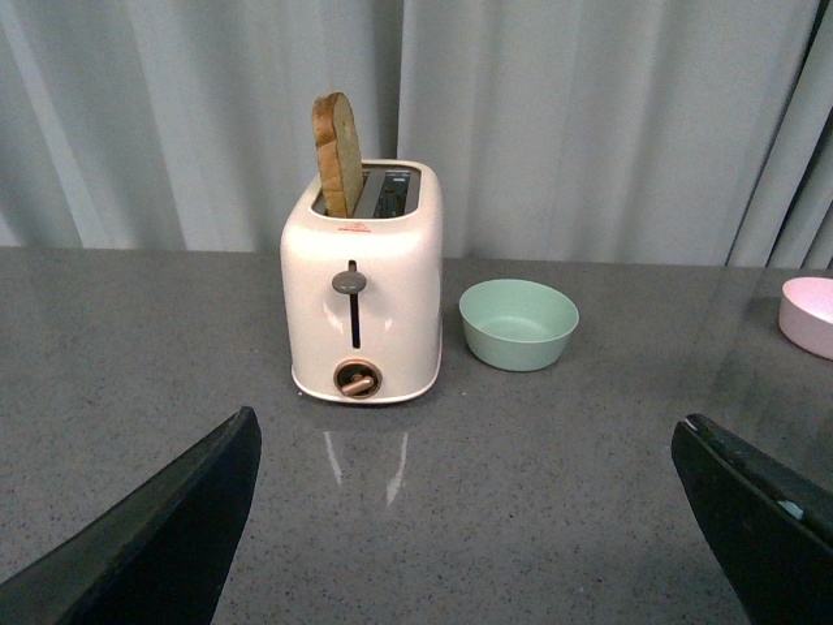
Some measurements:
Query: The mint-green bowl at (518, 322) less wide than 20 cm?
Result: yes
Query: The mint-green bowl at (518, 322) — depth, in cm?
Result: 57.9 cm
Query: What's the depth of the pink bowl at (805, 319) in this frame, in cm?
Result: 54.9 cm
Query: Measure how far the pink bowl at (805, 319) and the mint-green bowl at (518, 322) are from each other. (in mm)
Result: 303 mm
